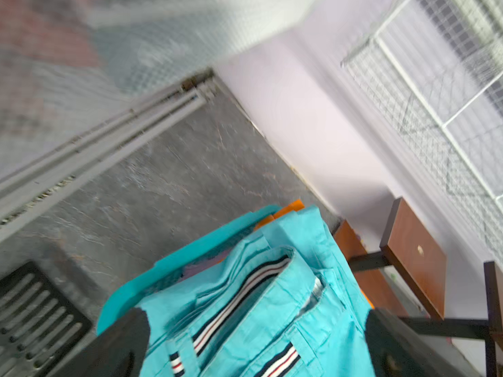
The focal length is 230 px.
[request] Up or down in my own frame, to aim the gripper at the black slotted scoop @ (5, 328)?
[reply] Down
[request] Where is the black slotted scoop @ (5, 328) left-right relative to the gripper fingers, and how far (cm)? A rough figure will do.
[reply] Left by 25 cm
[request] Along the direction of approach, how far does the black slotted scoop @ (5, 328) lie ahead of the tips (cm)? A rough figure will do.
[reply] Approximately 9 cm
